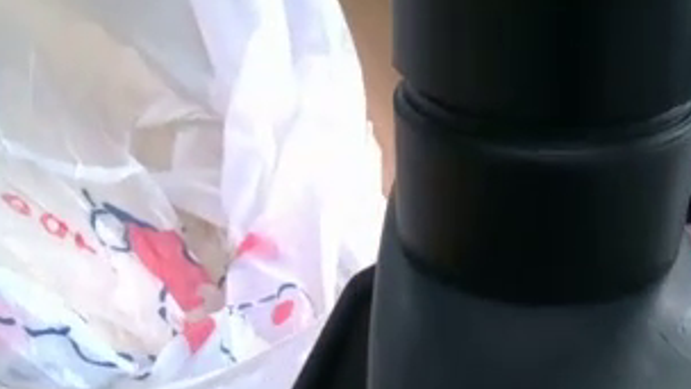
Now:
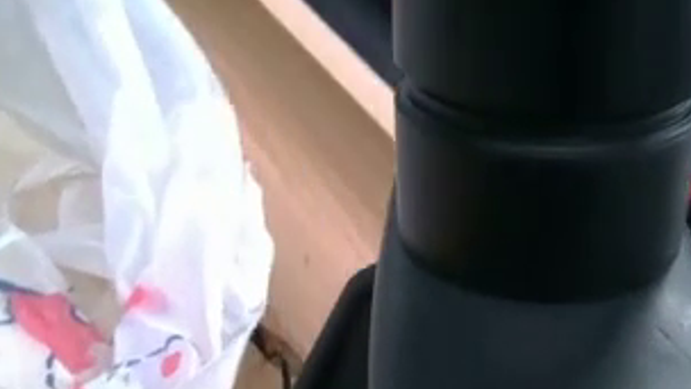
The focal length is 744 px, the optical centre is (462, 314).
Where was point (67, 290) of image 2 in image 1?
[180, 229]
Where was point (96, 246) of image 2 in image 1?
[209, 190]
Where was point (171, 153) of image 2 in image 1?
[297, 103]
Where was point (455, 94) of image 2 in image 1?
on the gripper
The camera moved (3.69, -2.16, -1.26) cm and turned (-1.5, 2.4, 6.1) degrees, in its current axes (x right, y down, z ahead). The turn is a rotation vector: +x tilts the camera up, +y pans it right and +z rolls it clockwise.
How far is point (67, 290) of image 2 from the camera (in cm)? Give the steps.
In image 1: (180, 229)
Lens distortion: small
Corrected for the turn = (180, 229) rotated by (1.5, -2.4, -6.1) degrees = (134, 240)
Parallax in x = 134 − 67 = 67 px
Pixels from centre = 134 − 462 = -328 px
Depth = (focal length × move right − pixels from centre × move ahead) ÷ parallax = (744 × 3.69 − (-328) × (-1.26)) ÷ 67 = (2745.36 − 413.28) ÷ 67 = 2332.08 ÷ 67 = 34.8 cm
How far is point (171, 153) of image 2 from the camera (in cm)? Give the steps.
In image 1: (297, 103)
Lens distortion: small
Corrected for the turn = (297, 103) rotated by (1.5, -2.4, -6.1) degrees = (240, 100)
Parallax in x = 240 − 171 = 69 px
Pixels from centre = 240 − 462 = -222 px
Depth = (focal length × move right − pixels from centre × move ahead) ÷ parallax = (744 × 3.69 − (-222) × (-1.26)) ÷ 69 = (2745.36 − 279.72) ÷ 69 = 2465.64 ÷ 69 = 35.7 cm
